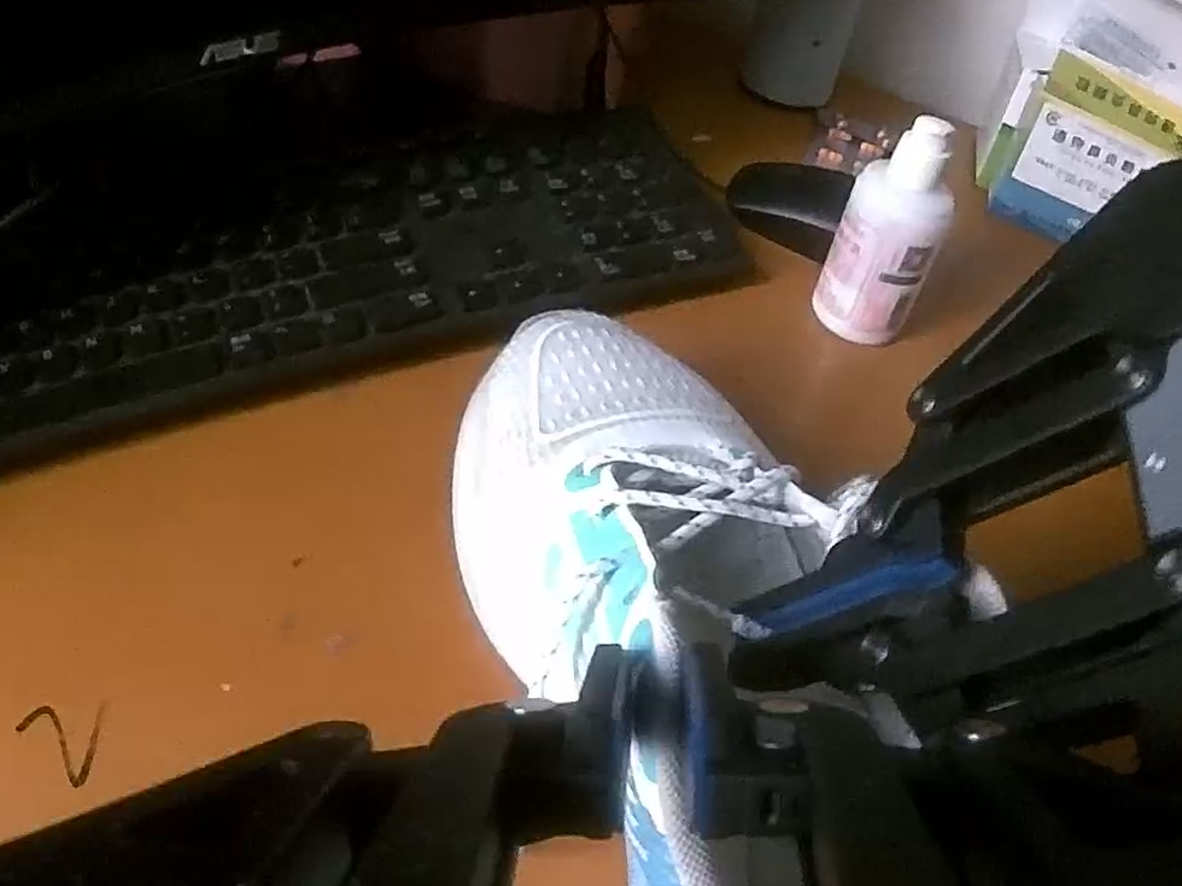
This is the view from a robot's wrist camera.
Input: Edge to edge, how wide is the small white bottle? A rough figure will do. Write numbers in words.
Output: four centimetres
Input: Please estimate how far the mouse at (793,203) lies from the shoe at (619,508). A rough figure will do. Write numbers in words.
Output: twenty-seven centimetres
